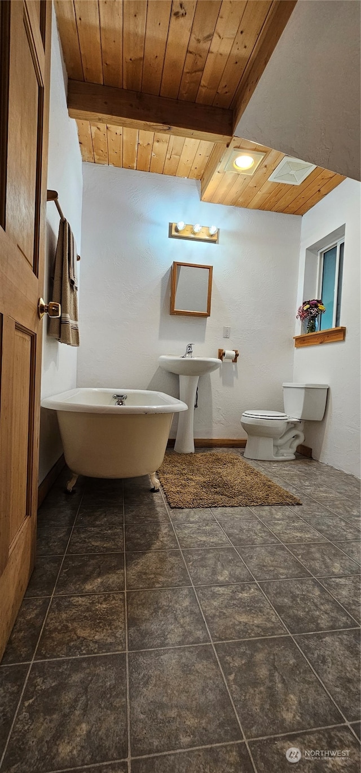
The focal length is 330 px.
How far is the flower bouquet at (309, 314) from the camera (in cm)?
288.5
